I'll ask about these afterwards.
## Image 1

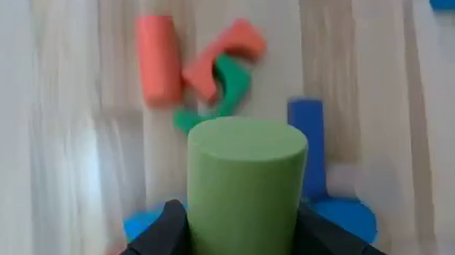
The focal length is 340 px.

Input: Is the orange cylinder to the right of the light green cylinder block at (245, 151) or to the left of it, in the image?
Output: Left
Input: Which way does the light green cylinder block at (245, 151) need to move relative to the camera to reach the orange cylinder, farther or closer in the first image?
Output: Farther
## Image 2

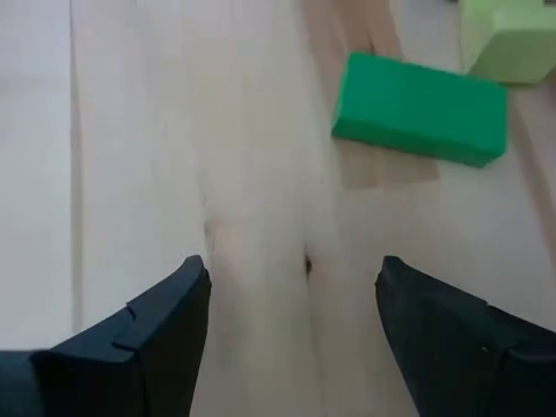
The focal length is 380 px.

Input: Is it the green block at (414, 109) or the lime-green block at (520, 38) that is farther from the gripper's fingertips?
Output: The lime-green block
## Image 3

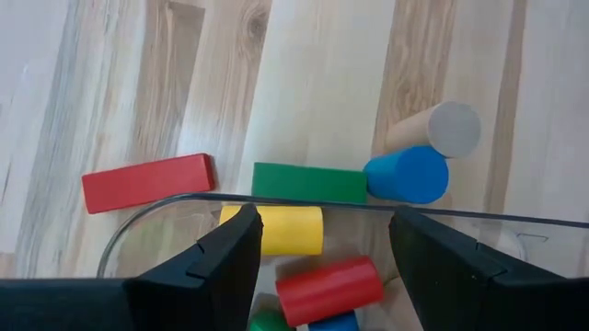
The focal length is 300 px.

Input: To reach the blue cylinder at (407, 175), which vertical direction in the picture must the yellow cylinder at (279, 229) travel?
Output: Up
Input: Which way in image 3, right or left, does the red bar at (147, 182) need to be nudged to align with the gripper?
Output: Right
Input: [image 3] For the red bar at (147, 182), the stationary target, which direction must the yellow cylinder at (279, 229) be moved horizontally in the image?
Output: Left
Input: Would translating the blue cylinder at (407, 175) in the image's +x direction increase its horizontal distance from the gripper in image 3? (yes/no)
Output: Yes
